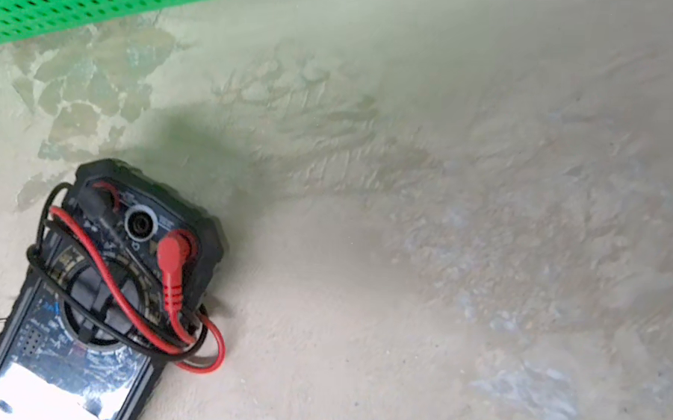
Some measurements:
camera to the point at <337, 136> distance pls
Roughly is fine.
227 mm
In the actual world, the point at <337, 136> is how far from the point at <309, 113>? Roughly is fine.
16 mm
What's the camera depth reading for the point at <368, 254>? Roughly is fine.
217 mm
Please report the distance between the lens and the point at <376, 278>. Roughly is fine.
215 mm
